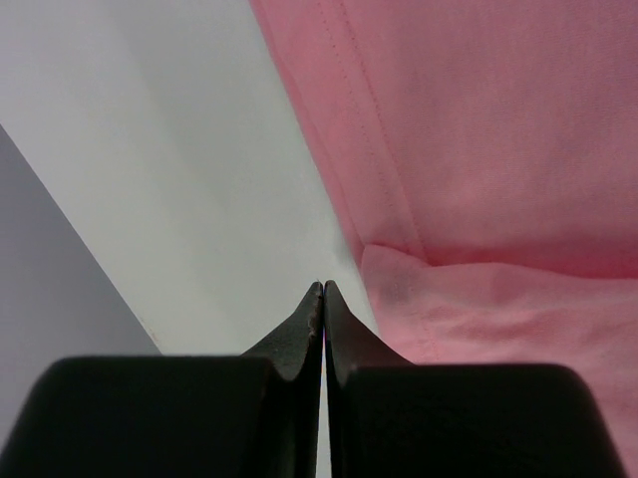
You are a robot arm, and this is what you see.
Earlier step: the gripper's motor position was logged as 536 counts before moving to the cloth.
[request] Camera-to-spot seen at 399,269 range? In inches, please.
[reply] 5.6 inches
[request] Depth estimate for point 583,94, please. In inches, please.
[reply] 3.9 inches
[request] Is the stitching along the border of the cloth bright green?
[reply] No, the stitching is a pinkish shade close to the colour of the cloth.
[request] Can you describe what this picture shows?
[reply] A dark two-fingered gripper is over a pale surface next to a piece of pink cloth with a stitched edge and a fold.
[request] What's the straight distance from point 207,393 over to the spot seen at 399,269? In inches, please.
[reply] 4.5 inches
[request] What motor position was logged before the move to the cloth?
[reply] 536 counts
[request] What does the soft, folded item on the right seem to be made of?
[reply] Woven or knit fabric
